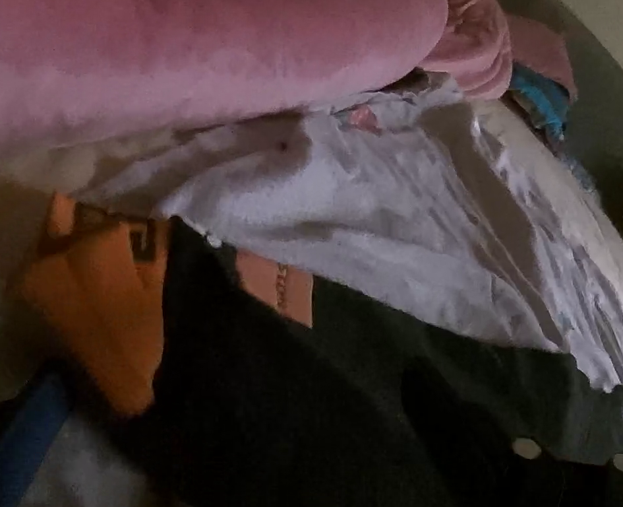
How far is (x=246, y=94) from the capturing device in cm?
22.0

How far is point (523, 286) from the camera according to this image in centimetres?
33.1

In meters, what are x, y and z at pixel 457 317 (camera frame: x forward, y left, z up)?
(0.249, -0.095, -0.041)

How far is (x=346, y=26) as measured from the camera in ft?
0.953

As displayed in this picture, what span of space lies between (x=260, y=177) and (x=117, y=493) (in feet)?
0.517

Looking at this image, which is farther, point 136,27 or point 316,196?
point 316,196

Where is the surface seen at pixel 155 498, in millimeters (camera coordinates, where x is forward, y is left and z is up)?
(98, 43, -73)

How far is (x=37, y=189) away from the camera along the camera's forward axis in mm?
147

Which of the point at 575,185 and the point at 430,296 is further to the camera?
the point at 575,185

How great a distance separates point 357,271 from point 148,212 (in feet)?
0.370

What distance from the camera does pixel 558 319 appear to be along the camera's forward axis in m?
0.344

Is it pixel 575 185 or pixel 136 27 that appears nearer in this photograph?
pixel 136 27

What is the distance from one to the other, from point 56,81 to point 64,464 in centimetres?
13.3

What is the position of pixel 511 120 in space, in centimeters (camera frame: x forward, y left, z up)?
(119.4, -68.8, 43.0)

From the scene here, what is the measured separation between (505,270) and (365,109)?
215 mm

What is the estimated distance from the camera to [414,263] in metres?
0.255

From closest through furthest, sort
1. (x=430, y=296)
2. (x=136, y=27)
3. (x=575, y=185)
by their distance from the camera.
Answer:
(x=136, y=27)
(x=430, y=296)
(x=575, y=185)

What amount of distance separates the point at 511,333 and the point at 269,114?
23.1 centimetres

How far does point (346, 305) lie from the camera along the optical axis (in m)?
0.201

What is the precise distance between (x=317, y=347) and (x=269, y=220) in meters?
0.066

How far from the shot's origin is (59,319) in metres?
0.086

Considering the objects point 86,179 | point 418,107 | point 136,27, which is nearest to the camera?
point 136,27

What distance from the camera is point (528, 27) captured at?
1417mm
